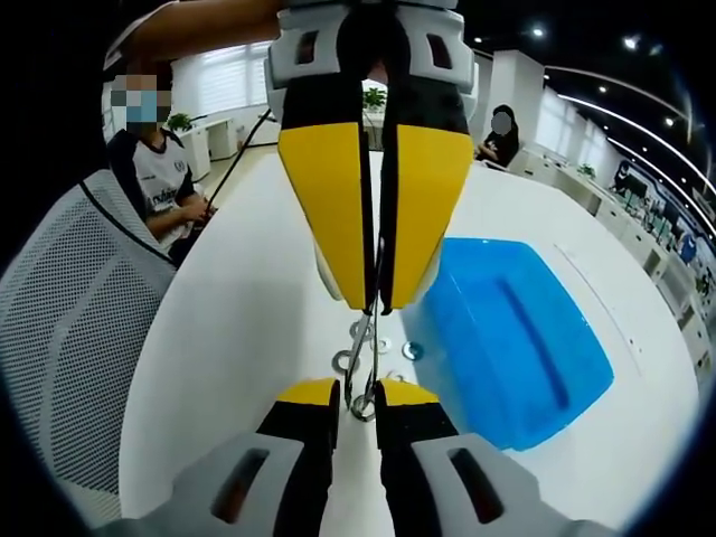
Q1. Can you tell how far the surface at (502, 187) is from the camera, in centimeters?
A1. 52 cm.

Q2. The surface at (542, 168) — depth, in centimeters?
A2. 213 cm.

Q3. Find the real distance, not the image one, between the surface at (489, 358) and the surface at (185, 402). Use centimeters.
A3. 20 cm.

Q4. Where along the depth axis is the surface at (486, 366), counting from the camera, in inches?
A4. 4 in.

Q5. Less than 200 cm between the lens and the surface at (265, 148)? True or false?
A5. False.

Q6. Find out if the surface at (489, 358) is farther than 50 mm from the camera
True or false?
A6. True.

